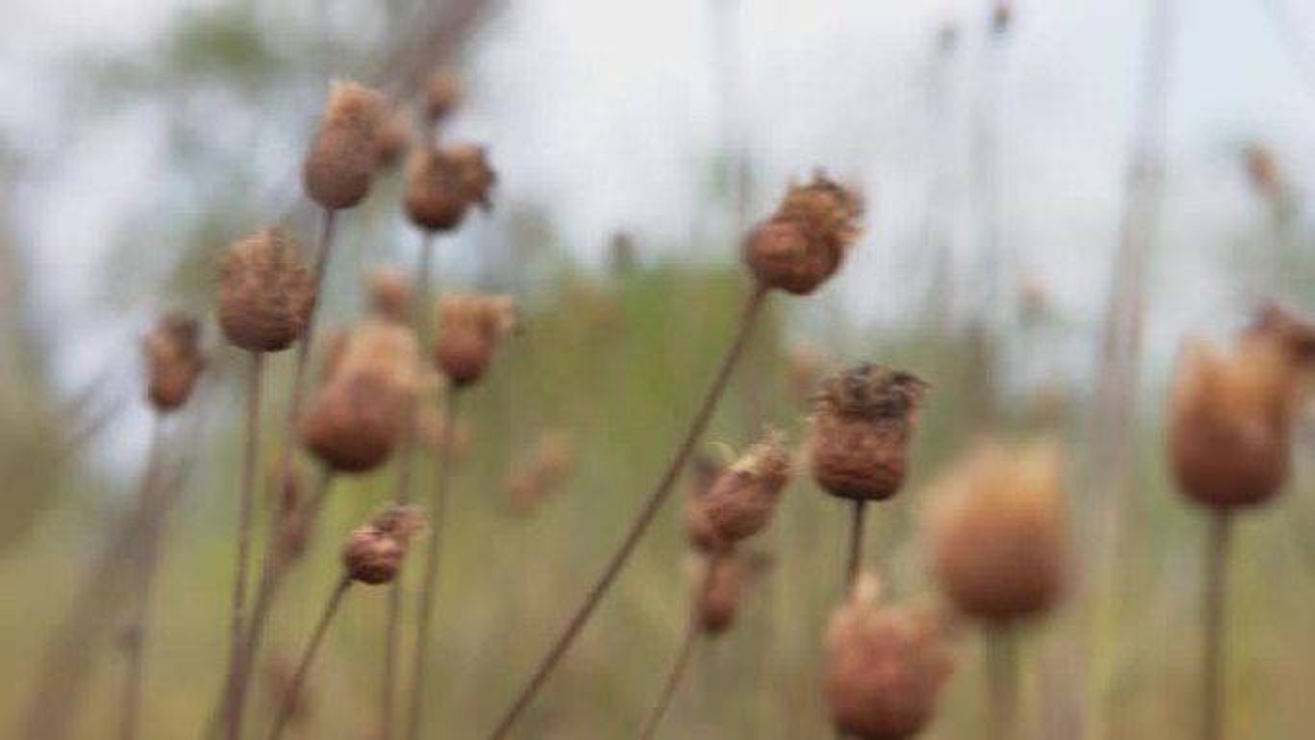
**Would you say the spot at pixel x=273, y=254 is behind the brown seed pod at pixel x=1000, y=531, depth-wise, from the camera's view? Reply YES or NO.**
YES

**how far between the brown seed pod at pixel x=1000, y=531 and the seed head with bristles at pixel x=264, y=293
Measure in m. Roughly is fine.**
approx. 0.12 m

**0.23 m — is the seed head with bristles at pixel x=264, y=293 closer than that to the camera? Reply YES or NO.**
NO

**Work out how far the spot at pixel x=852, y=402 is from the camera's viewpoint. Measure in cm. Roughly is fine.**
approx. 37 cm

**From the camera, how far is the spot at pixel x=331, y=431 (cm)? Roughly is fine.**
approx. 41 cm

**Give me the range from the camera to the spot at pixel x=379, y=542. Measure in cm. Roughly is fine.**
approx. 39 cm

